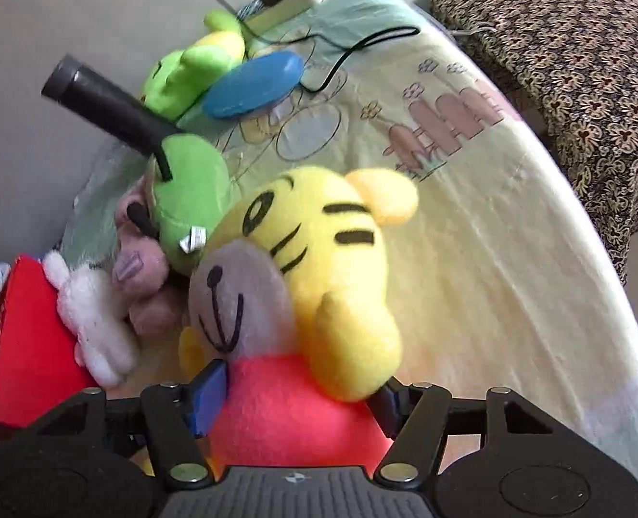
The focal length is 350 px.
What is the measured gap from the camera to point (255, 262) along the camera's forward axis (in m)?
0.128

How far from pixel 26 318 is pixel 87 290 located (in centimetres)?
8.3

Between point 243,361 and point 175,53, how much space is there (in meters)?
0.485

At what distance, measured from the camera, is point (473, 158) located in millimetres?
190

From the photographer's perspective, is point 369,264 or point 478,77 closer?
point 369,264

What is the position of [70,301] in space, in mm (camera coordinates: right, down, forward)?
(-243, 38, 290)

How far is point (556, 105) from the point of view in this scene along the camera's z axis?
294 mm

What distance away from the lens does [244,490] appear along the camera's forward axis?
0.049 m

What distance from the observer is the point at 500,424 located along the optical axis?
0.218 ft

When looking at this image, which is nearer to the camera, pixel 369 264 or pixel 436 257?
pixel 369 264

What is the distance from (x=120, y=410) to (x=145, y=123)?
1.317 ft

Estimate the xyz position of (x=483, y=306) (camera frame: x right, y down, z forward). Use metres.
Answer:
(0.078, 0.021, 0.157)

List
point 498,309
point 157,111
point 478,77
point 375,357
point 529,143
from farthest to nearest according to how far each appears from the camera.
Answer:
point 157,111 → point 478,77 → point 529,143 → point 498,309 → point 375,357

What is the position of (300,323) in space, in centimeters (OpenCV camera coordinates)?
(-0.6, 2.2, 11.8)

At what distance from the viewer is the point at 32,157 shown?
1.962 ft

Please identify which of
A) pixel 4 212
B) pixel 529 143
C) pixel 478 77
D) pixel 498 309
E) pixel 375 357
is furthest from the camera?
pixel 4 212

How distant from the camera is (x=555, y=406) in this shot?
120 millimetres

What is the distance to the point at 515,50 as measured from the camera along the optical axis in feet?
1.127

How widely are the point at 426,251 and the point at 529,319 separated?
0.215ft

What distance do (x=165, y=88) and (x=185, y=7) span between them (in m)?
0.203

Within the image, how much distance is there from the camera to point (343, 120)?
264 mm

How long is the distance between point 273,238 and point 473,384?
10.9 centimetres

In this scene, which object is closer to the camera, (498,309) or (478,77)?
(498,309)
